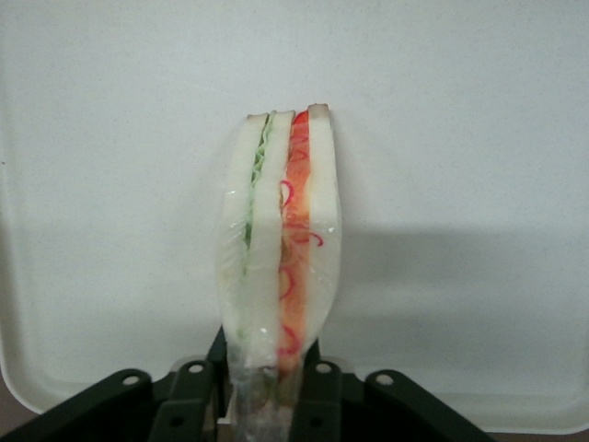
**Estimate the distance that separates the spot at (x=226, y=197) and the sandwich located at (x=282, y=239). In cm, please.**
Roughly 3.2 centimeters.

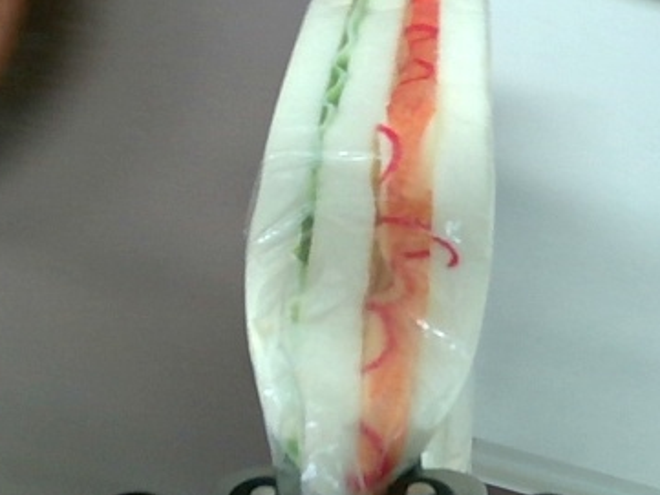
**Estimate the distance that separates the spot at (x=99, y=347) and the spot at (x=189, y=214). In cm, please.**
Roughly 9.6 centimeters.

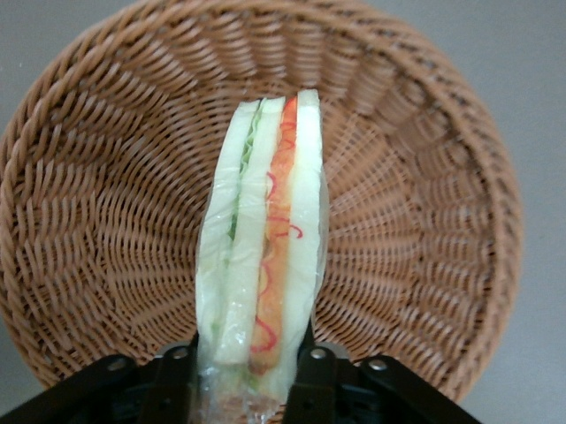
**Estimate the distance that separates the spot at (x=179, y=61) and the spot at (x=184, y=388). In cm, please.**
Roughly 16.2 centimeters.

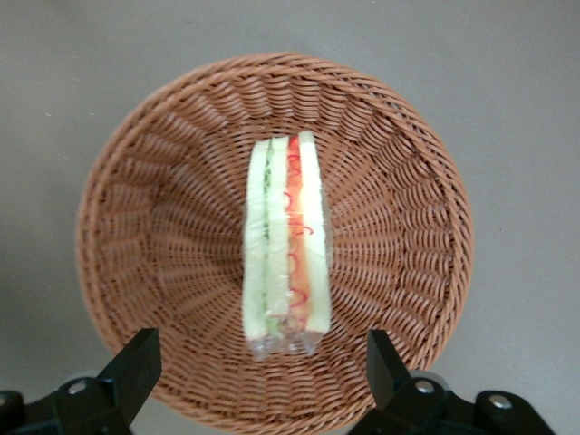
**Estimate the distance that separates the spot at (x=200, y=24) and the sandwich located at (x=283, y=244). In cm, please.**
Roughly 20.0 centimeters.

